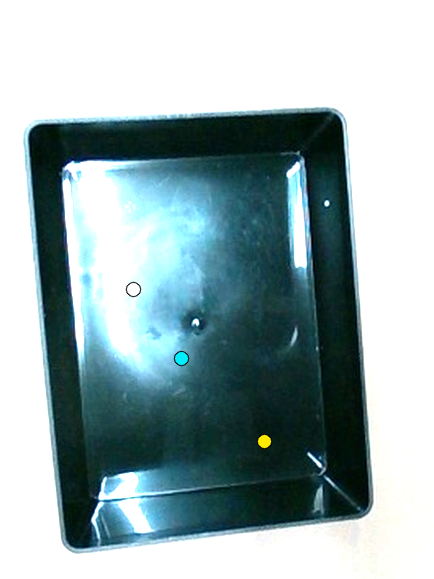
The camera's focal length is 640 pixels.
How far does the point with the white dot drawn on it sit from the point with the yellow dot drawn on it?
0.185 metres.
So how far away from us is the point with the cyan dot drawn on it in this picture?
0.578 metres.
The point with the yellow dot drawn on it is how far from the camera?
0.583 metres.
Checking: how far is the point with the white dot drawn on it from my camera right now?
0.576 metres.
